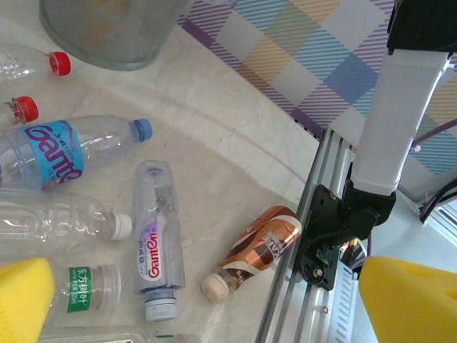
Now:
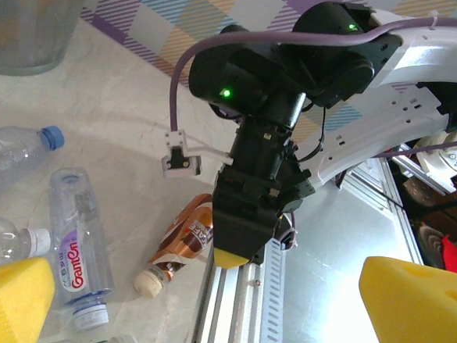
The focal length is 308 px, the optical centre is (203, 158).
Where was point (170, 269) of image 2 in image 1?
[239, 277]
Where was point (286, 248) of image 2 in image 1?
[358, 278]
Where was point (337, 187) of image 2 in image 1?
[420, 221]
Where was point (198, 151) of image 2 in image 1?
moved
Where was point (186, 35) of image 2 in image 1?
[274, 44]
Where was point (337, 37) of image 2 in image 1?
moved
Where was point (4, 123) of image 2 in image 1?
[101, 112]
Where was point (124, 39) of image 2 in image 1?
[211, 44]
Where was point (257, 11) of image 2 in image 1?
[354, 23]
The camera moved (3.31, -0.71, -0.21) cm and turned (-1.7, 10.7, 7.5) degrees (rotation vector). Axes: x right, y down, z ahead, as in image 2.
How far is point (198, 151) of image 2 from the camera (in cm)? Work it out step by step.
Same point in image 1: it moved, so can't triangulate
Depth ~ 32.4 cm
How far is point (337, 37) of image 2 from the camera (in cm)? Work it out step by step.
Same point in image 1: it moved, so can't triangulate
Depth ~ 23.8 cm
